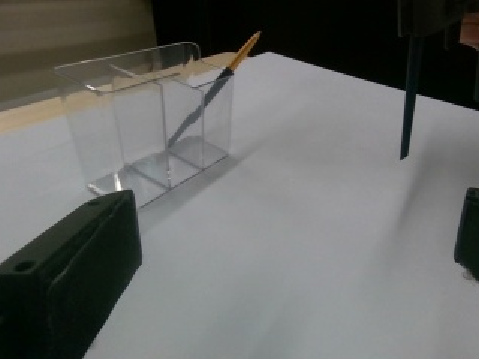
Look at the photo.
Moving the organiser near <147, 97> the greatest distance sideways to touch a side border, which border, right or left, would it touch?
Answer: right
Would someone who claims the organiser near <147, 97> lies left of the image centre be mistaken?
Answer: no
